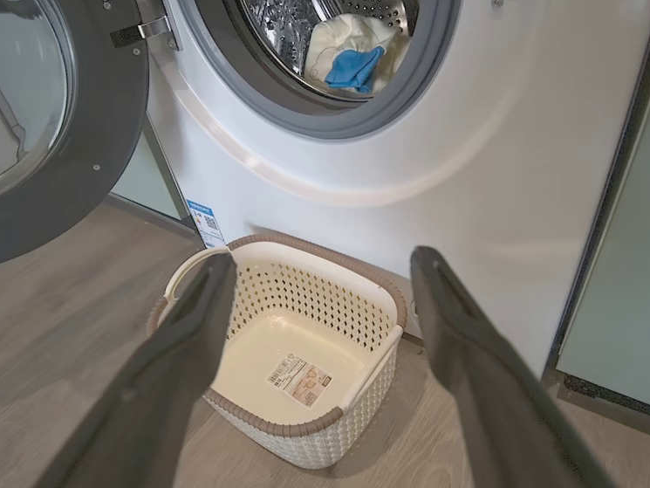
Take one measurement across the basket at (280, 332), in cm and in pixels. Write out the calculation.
Physical size ≈ 23.8 cm
Opposite edges: (226, 418), (332, 251)
Size in the image = √((332 - 226)² + (418 - 251)²) = 198 px
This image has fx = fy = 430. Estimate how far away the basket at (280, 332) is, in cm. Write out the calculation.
Distance = focal length · physical size / size in the image = 430 · 23.8 / 198 = 51.7 cm
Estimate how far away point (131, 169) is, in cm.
79.6
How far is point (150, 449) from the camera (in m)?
0.061
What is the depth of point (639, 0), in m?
0.237
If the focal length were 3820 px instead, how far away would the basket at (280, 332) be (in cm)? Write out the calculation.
Distance = focal length · physical size / size in the image = 3820 · 23.8 / 198 = 459.2 cm
